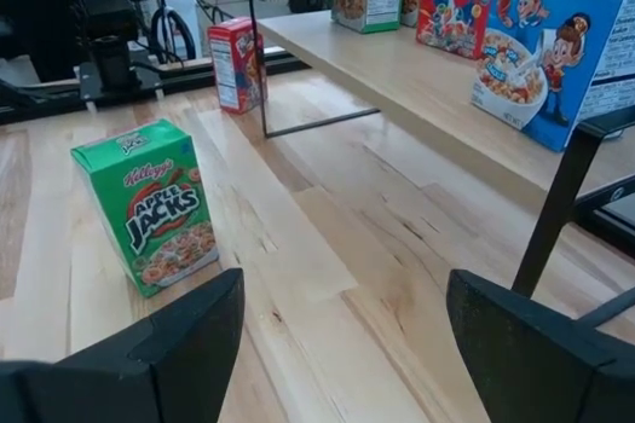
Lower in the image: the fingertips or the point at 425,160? In the image, the fingertips appear lower than the point at 425,160.
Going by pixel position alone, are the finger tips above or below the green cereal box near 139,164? In the 2D image, the finger tips are below the green cereal box near 139,164.
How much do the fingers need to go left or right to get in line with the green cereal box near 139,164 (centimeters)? For the green cereal box near 139,164: 12.7 cm to the left.
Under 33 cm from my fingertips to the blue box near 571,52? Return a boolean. true
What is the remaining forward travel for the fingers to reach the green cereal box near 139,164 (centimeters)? Around 16.2 cm to go.
